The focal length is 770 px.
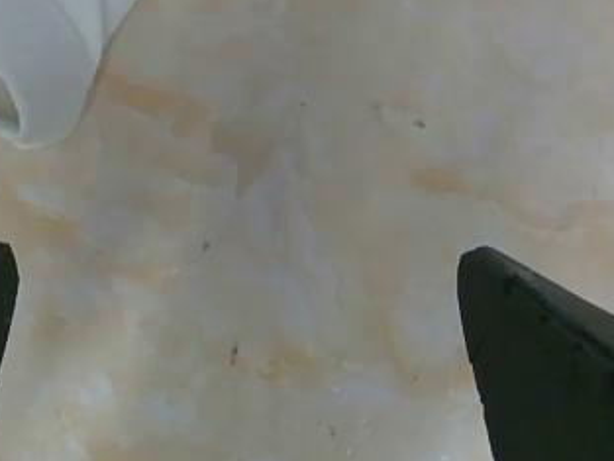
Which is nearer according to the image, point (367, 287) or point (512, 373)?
point (512, 373)

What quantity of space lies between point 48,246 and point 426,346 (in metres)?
0.12

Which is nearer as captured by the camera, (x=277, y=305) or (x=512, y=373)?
(x=512, y=373)

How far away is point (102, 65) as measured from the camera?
239mm

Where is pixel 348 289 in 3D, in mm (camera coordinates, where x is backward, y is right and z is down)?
(-243, 12, 18)

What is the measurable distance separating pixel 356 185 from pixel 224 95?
5.0cm

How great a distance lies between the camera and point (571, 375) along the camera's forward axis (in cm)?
10.5

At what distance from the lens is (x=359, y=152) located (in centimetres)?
24.2

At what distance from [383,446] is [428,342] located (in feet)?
0.11

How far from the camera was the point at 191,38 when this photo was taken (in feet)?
0.79

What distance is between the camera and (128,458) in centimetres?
24.1

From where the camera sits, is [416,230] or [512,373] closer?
[512,373]

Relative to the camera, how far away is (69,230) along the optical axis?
0.24m

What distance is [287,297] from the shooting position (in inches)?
9.53

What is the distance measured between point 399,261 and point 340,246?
1.9 cm

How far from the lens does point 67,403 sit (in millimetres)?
240

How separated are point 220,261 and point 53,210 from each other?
0.06 metres

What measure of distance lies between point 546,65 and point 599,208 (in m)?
0.05

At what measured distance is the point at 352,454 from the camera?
0.798 feet

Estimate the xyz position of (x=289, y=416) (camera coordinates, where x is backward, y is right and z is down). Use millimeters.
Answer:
(-242, -6, 57)

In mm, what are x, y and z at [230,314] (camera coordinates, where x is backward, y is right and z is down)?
(-241, -24, 26)
